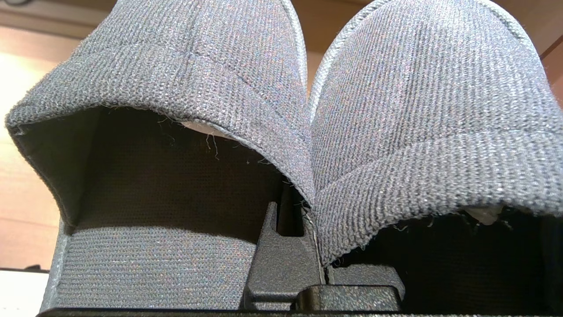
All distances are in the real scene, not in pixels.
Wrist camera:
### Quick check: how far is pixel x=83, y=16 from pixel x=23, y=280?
91.0 cm

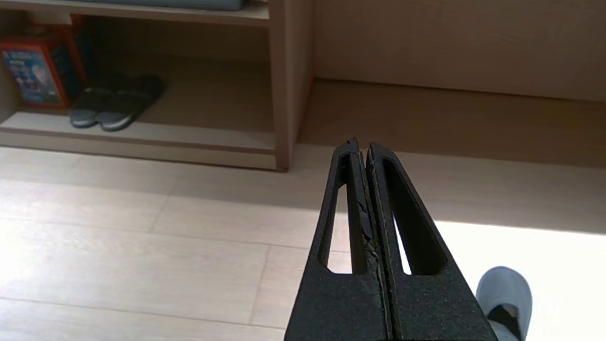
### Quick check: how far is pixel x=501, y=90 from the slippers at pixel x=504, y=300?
92.1 cm

